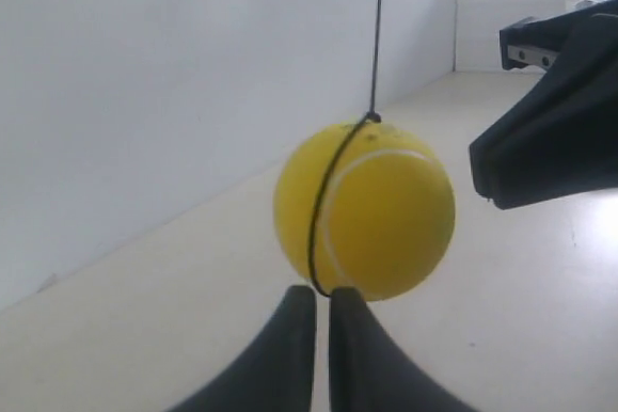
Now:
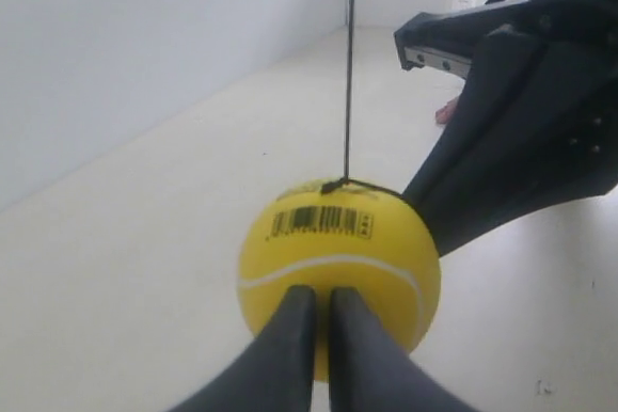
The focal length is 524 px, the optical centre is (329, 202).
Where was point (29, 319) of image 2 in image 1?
[159, 334]
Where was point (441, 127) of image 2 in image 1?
hidden
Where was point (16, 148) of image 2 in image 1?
[155, 181]
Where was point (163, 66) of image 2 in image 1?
[282, 111]
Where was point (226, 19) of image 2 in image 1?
[340, 68]
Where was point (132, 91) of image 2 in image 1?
[254, 132]
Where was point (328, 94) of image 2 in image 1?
[435, 138]
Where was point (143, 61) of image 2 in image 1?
[265, 106]
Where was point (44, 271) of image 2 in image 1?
[172, 292]
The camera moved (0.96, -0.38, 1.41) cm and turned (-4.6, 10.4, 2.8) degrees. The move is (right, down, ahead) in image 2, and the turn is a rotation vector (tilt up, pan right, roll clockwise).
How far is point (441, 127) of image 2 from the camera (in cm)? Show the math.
In image 1: hidden, so can't triangulate
Estimated depth ≈ 62.1 cm
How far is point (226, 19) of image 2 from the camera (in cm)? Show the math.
In image 1: (340, 68)
Lens distortion: small
Corrected for the turn = (340, 68) rotated by (4.6, -10.4, -2.8) degrees = (235, 22)
Parallax in x = 235 - 226 = 9 px, too small to triangulate
Estimated depth ≈ 74.5 cm
